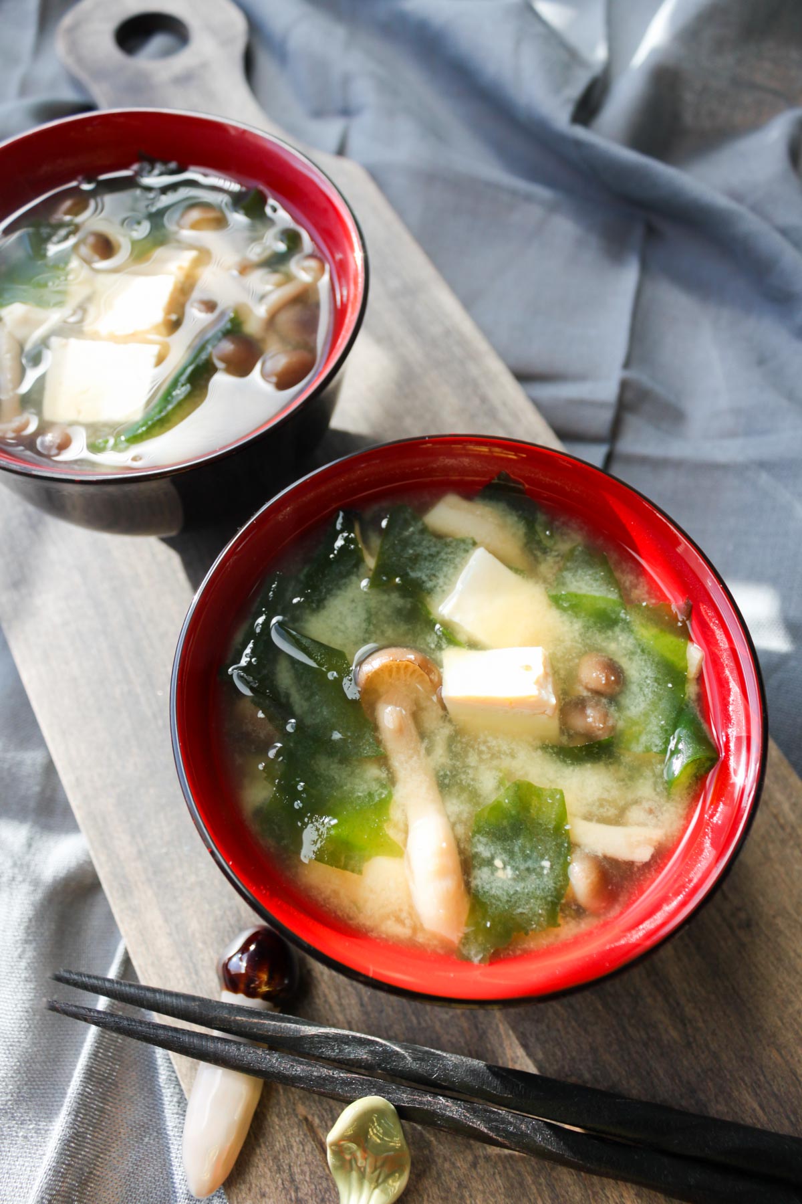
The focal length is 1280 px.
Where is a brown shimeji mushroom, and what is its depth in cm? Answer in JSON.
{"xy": [416, 782], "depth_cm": 24.6}
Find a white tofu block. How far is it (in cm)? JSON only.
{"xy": [500, 606], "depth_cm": 25.9}
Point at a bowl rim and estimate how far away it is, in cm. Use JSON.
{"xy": [381, 981], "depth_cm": 21.8}
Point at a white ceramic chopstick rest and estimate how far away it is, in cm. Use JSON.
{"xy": [233, 1089], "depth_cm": 24.7}
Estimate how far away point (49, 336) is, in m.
0.291
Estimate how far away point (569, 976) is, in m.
0.219
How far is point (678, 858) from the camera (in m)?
0.238
